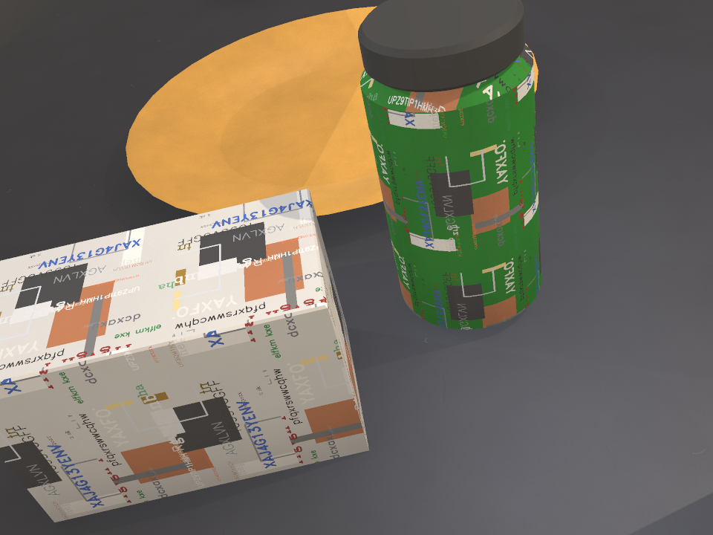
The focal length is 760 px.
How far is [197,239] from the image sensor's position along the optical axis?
273 millimetres

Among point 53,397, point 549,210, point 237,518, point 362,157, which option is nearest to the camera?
point 53,397

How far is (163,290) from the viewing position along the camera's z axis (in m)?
0.254

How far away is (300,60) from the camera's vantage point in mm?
532

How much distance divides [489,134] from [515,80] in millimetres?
19

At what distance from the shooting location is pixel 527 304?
1.027 ft

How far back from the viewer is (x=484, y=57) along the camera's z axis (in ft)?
0.782

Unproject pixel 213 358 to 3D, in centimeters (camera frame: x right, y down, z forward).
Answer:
(-4.5, 2.9, 24.0)

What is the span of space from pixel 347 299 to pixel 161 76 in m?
0.314

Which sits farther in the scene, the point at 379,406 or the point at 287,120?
the point at 287,120

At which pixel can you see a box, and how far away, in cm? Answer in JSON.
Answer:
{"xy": [174, 359], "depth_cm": 23.8}

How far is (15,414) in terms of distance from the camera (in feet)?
0.801

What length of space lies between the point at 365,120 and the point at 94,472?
0.270 metres

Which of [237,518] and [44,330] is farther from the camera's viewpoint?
[237,518]

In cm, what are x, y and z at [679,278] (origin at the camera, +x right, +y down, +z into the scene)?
(13.6, 0.5, 31.9)

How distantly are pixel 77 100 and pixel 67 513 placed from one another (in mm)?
378

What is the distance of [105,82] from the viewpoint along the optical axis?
587 mm

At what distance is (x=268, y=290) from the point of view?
0.244 m
